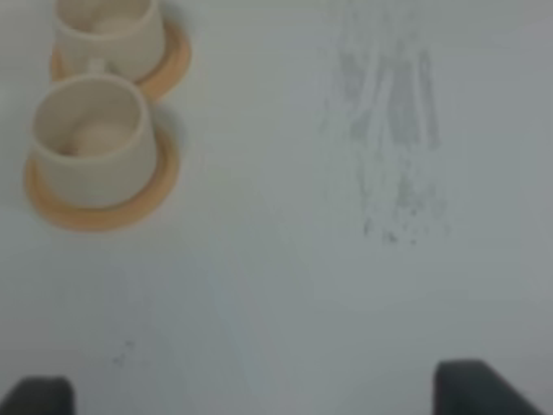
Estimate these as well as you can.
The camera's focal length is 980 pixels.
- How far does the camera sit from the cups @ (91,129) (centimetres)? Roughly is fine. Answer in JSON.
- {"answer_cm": 47}
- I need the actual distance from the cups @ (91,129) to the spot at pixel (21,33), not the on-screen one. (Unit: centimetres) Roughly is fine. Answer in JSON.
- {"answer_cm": 10}
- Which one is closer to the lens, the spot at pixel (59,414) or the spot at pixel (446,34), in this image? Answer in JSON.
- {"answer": "spot at pixel (59,414)"}
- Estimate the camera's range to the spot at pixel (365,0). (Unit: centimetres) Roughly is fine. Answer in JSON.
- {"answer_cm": 53}
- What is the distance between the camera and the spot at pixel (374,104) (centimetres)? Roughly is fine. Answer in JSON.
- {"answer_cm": 49}
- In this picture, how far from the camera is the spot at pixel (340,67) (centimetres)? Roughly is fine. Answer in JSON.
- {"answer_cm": 50}
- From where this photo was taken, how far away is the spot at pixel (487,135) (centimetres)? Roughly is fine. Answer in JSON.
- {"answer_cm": 47}
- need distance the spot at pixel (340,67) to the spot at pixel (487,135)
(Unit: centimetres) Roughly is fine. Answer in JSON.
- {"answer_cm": 8}
